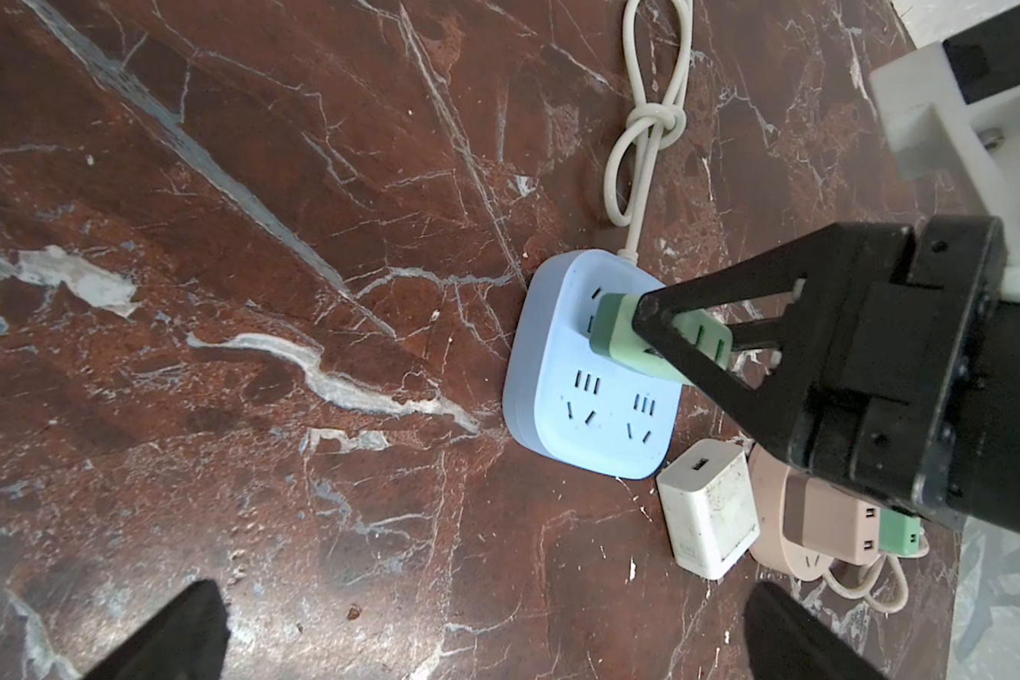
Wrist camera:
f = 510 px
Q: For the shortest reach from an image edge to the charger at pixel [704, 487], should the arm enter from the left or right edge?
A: Right.
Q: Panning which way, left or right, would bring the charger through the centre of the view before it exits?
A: Right.
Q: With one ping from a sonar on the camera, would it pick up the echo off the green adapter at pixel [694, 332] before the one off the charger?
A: Yes.
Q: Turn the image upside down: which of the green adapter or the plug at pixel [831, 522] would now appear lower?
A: The green adapter.
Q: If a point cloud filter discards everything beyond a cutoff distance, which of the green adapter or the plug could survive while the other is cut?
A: The green adapter.
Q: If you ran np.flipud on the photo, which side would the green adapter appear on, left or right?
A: Right.
